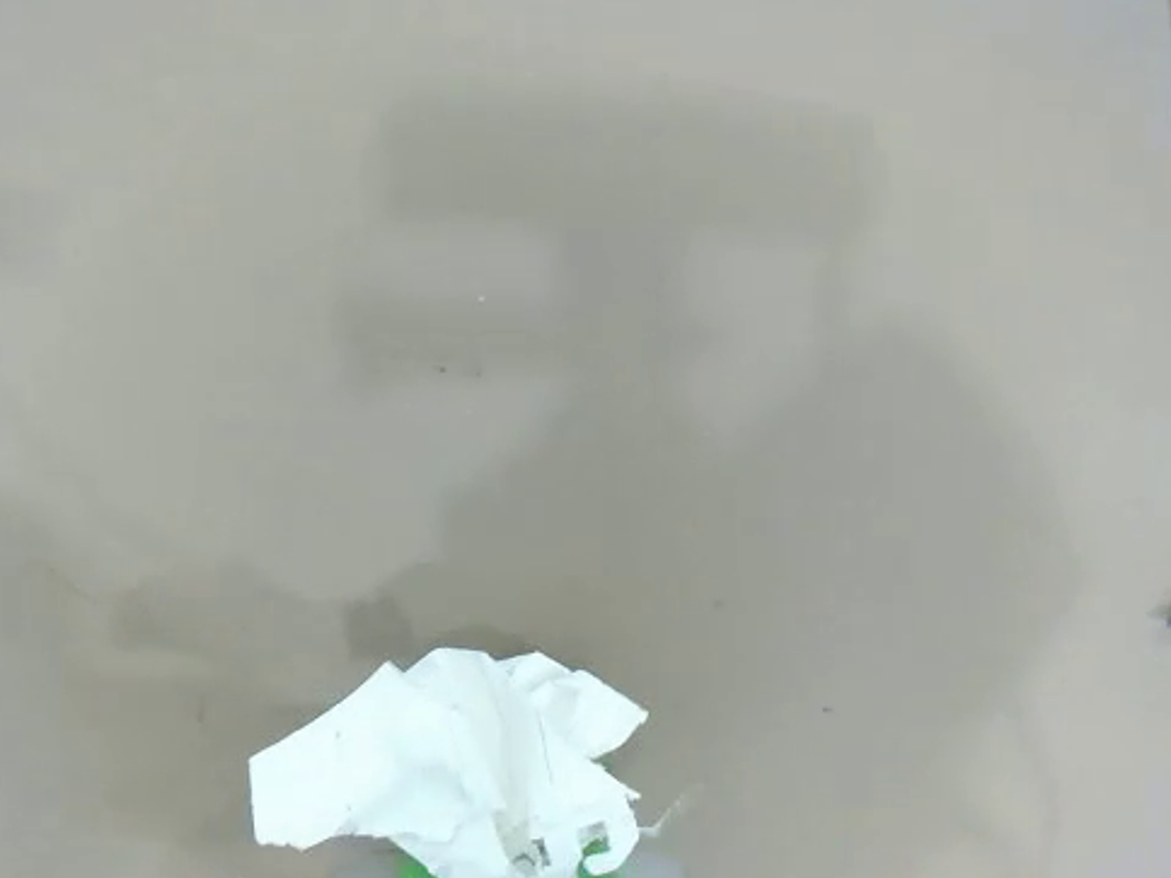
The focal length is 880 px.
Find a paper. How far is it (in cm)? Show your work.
Position in the image: (458, 755)
Opposite edges: (334, 706), (613, 867)
Span in the image = √((613 − 334)² + (867 − 706)²) = 322 px
Real span ≈ 4.6 cm
Depth = focal length × real span / span in the image = 880 × 4.6 / 322 = 12.6 cm
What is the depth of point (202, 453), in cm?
14.6
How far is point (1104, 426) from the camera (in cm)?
13.7
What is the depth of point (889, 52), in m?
0.123
